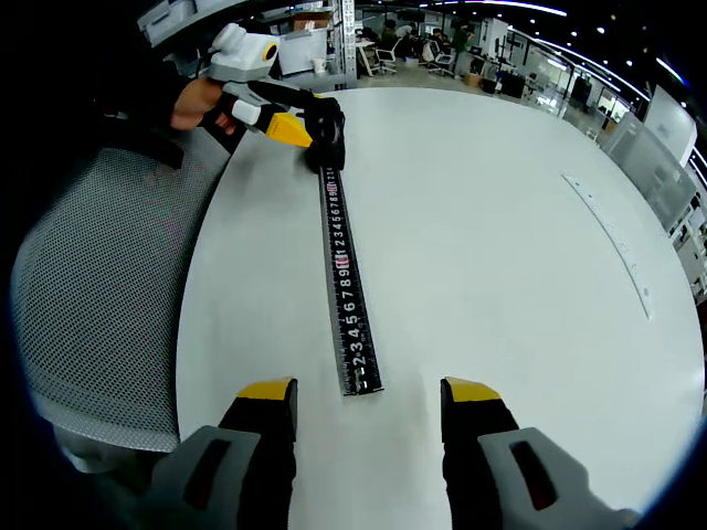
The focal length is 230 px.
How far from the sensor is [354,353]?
14.6cm

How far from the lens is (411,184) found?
0.252m

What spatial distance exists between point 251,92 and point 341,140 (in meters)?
0.125

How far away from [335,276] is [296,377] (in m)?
0.081

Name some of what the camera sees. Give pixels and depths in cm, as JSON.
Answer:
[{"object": "blade", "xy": [344, 276], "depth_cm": 17.8}, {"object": "case", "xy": [326, 131], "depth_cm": 23.0}]

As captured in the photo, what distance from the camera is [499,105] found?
1.564 ft

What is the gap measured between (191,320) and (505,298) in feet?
0.937

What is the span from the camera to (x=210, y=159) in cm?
29.6

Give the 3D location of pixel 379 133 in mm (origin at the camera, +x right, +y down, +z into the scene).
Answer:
(28, -221, 326)

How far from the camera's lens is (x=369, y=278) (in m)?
0.191

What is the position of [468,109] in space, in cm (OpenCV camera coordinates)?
(25.3, -38.2, 41.4)

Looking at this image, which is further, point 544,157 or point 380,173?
point 544,157

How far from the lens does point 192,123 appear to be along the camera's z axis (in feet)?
0.627

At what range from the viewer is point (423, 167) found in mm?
272

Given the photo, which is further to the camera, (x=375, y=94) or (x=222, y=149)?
(x=375, y=94)

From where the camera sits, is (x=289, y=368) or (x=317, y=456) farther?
(x=289, y=368)

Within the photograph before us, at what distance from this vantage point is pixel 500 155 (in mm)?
301

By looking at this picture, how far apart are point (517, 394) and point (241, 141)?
1.772 feet
